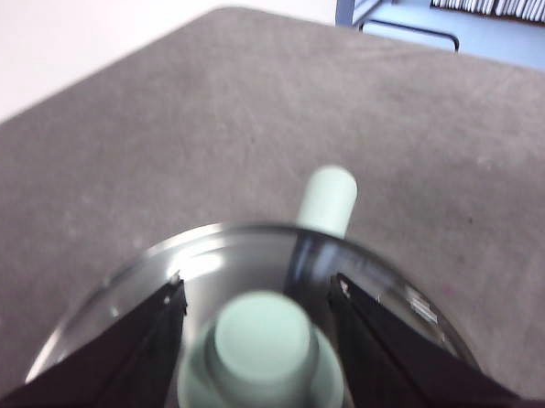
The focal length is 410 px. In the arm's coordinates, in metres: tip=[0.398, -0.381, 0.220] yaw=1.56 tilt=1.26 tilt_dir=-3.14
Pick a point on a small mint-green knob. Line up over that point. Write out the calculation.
Small mint-green knob: pixel (263, 337)
Where the gripper would land: (262, 289)
Error right in the picture ≈ 0.000 m
Error up in the picture ≈ -0.014 m
Picture right, in the arm's axes = (cos(yaw), sin(yaw)) = (cos(1.56), sin(1.56)) = (0.011, 1.000)
Picture up, in the arm's axes = (-sin(yaw), cos(yaw)) = (-1.000, 0.011)
Move = error right × picture right + error up × picture up = 0.000 × (0.011, 1.000) + (-0.014) × (-1.000, 0.011) = (0.014, 0.000) m
New position = tip + move = (0.398, -0.381) + (0.014, 0.000) = (0.412, -0.381) m
Distance to move = √(0.014² + 0.000²) = 0.014 m
Lined up to begin with (within 0.02 m)? 0.014 < 0.02, so yes
